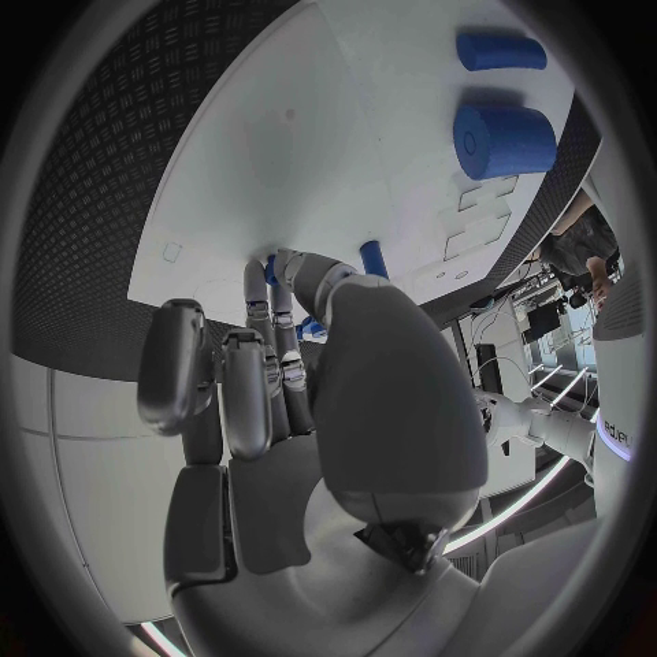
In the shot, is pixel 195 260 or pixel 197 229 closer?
pixel 197 229

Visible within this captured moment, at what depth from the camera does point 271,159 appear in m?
0.073

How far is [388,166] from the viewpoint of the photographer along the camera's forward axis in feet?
0.284

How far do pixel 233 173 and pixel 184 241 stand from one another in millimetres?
56

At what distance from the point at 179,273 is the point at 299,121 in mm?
127

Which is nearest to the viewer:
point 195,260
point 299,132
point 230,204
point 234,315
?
point 299,132

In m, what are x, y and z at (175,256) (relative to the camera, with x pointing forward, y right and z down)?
(0.103, -0.108, -0.040)

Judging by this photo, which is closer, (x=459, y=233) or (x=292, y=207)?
(x=292, y=207)

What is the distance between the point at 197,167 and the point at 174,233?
0.147 feet

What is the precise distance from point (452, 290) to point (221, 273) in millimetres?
378

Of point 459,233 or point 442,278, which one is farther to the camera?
point 442,278

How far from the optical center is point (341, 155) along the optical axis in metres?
0.078

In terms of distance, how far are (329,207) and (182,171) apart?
0.281ft

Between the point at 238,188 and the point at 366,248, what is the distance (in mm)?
96

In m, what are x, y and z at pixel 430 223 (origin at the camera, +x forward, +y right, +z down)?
(0.136, 0.092, -0.072)

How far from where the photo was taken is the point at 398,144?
0.074m

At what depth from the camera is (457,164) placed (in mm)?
84

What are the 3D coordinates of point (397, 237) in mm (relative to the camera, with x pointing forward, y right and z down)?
(147, 63, -62)

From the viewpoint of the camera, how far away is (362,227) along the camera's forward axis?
12.9 centimetres

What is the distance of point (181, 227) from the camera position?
0.086 metres

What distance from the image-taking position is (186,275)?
12.4 centimetres

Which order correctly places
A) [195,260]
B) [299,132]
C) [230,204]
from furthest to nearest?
1. [195,260]
2. [230,204]
3. [299,132]

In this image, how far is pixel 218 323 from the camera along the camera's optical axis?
0.720ft
